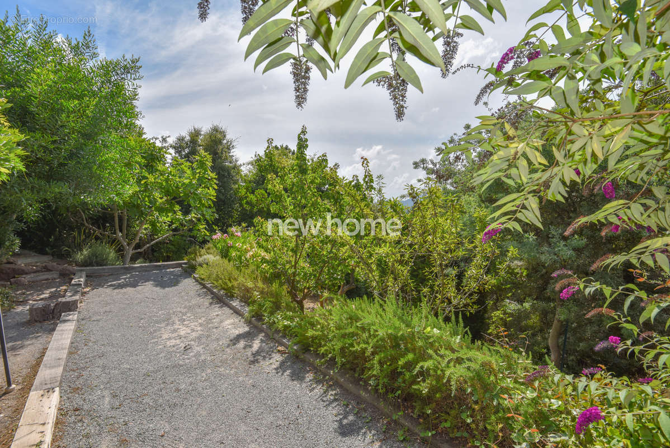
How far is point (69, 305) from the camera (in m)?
5.04
